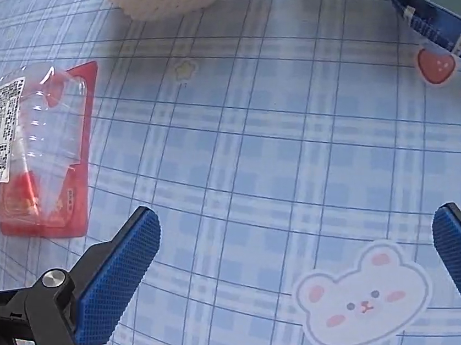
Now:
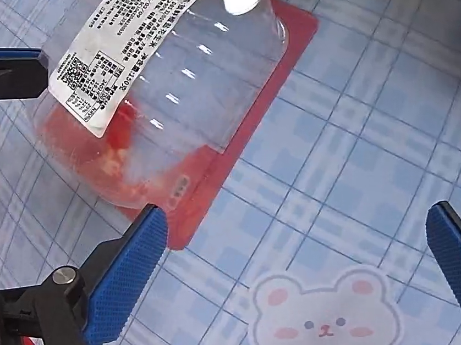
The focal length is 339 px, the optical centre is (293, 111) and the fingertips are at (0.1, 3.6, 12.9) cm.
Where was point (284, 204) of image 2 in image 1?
[293, 217]
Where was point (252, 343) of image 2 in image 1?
[312, 340]
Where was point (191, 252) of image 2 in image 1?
[234, 284]
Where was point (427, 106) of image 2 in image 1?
[378, 97]
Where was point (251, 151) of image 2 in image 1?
[252, 186]
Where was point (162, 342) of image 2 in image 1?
out of view
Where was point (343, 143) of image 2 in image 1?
[321, 152]
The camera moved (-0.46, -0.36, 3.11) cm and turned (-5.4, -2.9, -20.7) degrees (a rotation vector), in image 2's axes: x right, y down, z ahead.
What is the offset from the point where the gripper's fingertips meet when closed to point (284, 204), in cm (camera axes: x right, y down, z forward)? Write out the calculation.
In image 1: (293, 217)
Lens distortion: small
Without the rotation = (293, 217) rotated by (5.4, 2.9, 20.7) degrees = (279, 180)
Disparity in y = 180 - 204 = -24 px
Pixels from centre = 180 - 111 = 69 px
Depth = (focal length · move down - pixels from centre · move ahead) / disparity = (339 · (-0.36) - 69 · 3.11) / (-24) = (-122.04 - 214.59) / (-24) = -336.63 / (-24) = 14.0 cm
Right of the camera ≈ -0.4 cm
Down from the camera ≈ 4.0 cm
Offset = (right, down, depth) - fingertips = (-0.4, 4.0, 14.0) - (0.1, 3.6, 12.9) = (-0.5, 0.4, 1.1) cm
Between the fingers? maybe
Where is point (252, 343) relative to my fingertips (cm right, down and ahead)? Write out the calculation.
In image 1: (312, 340)
Lens distortion: large, but it has little effect on this depth
Without the rotation = (312, 340) rotated by (5.4, 2.9, 20.7) degrees = (255, 292)
Disparity in y = 292 - 343 = -51 px
Pixels from centre = 292 - 111 = 181 px
Depth = (focal length · move down - pixels from centre · move ahead) / disparity = (339 · (-0.36) - 181 · 3.11) / (-51) = (-122.04 - 562.91) / (-51) = -684.95 / (-51) = 13.4 cm
Right of the camera ≈ -2.0 cm
Down from the camera ≈ 11.2 cm
Offset = (right, down, depth) - fingertips = (-2.0, 11.2, 13.4) - (0.1, 3.6, 12.9) = (-2.1, 7.6, 0.5) cm
Between the fingers? no
